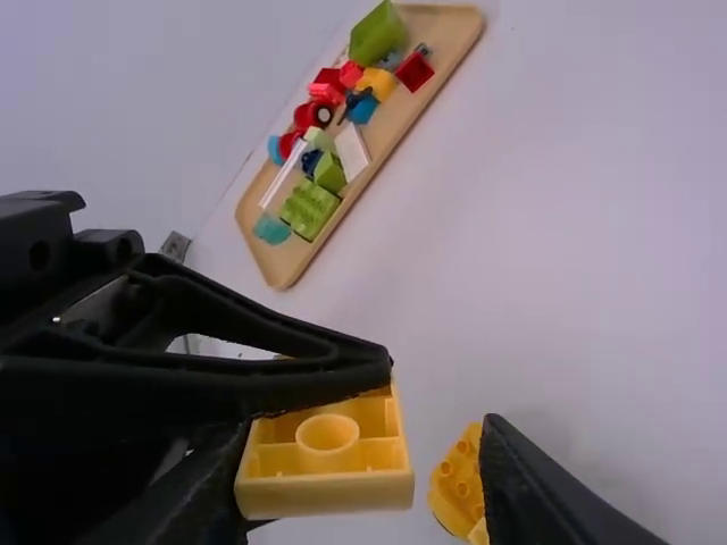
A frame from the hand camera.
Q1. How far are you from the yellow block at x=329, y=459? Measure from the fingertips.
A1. 1.4 centimetres

